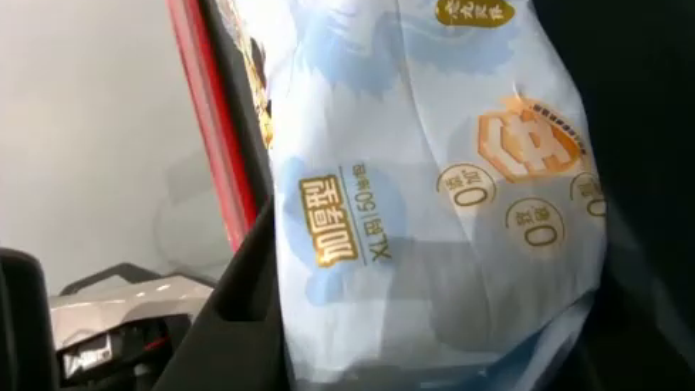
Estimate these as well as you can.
the camera and the surface at (523, 80) more than 7 centimetres apart? Reply YES or NO. Answer: YES
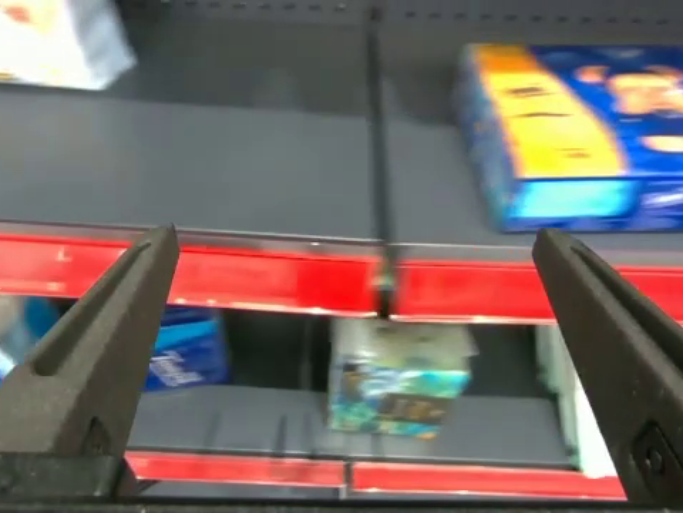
the camera and the surface at (528, 405) more than 150 centimetres apart? Reply YES or NO. Answer: NO
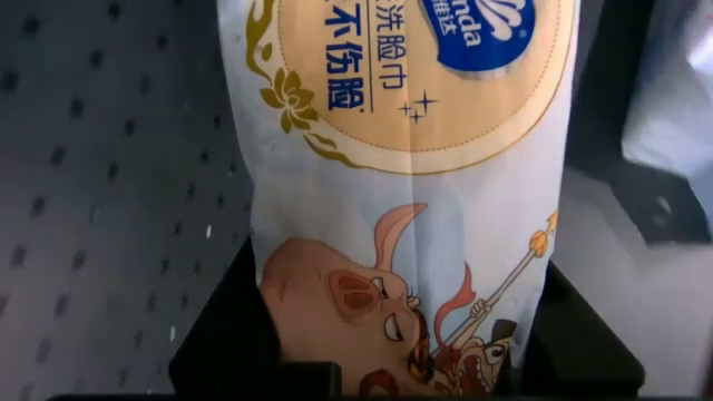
the camera and the surface at (682, 199) more than 10 centimetres apart? Reply YES or NO. Answer: YES
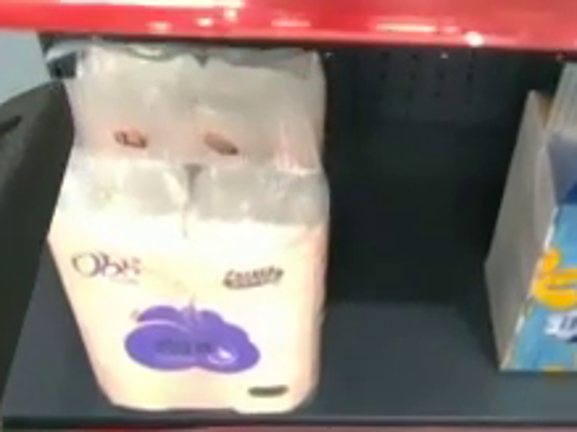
the camera and the surface at (264, 80) more than 32 centimetres apart? Reply YES or NO. Answer: YES
